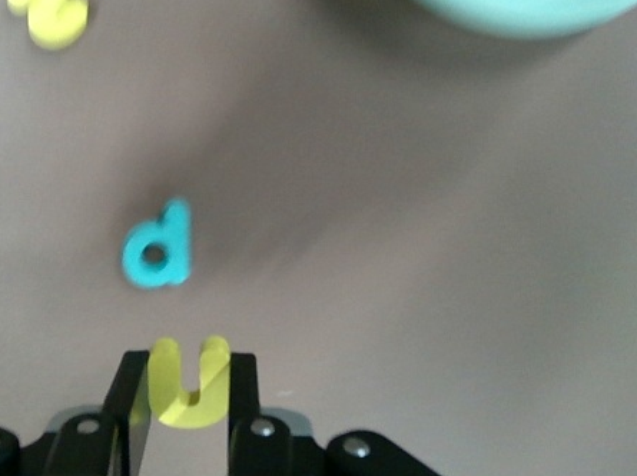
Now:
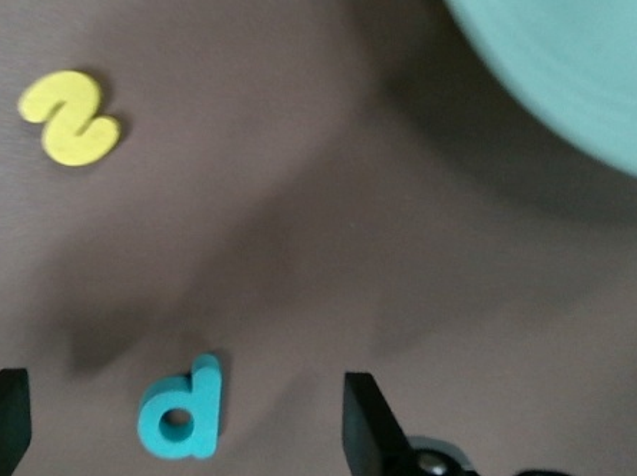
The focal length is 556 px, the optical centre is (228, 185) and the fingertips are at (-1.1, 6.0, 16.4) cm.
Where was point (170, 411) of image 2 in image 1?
[148, 245]
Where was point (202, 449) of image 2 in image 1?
[176, 276]
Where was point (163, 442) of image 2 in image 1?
[144, 272]
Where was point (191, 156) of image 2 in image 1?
[145, 35]
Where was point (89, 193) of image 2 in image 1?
[68, 72]
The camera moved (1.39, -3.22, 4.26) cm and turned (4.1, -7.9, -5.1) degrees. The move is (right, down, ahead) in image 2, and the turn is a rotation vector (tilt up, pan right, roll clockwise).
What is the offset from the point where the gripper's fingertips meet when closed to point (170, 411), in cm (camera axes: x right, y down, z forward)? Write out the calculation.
Same point in image 1: (148, 245)
Lens distortion: small
With the camera's turn undone = (148, 245) rotated by (-4.1, 7.9, 5.1) degrees = (218, 281)
Parallax in y = 281 - 411 = -130 px
Pixels from centre = 281 - 185 = 96 px
Depth = (focal length · move down - pixels from centre · move ahead) / parallax = (556 · (-3.22) - 96 · 4.26) / (-130) = (-1790.32 - 408.96) / (-130) = -2199.28 / (-130) = 16.9 cm
Right of the camera = (x - centre x) · depth / focal length = (170 - 228) · 16.9 / 556 = -1.8 cm
Down from the camera = (y - centre y) · depth / focal length = (411 - 185) · 16.9 / 556 = 6.9 cm
From the fingertips = (right, down, depth) - fingertips = (-1.8, 6.9, 16.9) - (-1.1, 6.0, 16.4) = (-0.7, 0.9, 0.5) cm
Between the fingers? yes
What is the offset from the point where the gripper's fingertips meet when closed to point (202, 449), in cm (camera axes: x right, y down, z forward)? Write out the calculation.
Same point in image 1: (176, 276)
Lens distortion: small
With the camera's turn undone = (176, 276) rotated by (-4.1, 7.9, 5.1) degrees = (243, 315)
Parallax in y = 315 - 449 = -134 px
Pixels from centre = 315 - 185 = 130 px
Depth = (focal length · move down - pixels from centre · move ahead) / parallax = (556 · (-3.22) - 130 · 4.26) / (-134) = (-1790.32 - 553.8) / (-134) = -2344.12 / (-134) = 17.5 cm
Right of the camera = (x - centre x) · depth / focal length = (202 - 228) · 17.5 / 556 = -0.8 cm
Down from the camera = (y - centre y) · depth / focal length = (449 - 185) · 17.5 / 556 = 8.3 cm
From the fingertips = (right, down, depth) - fingertips = (-0.8, 8.3, 17.5) - (-1.1, 6.0, 16.4) = (0.3, 2.3, 1.1) cm
Between the fingers? no
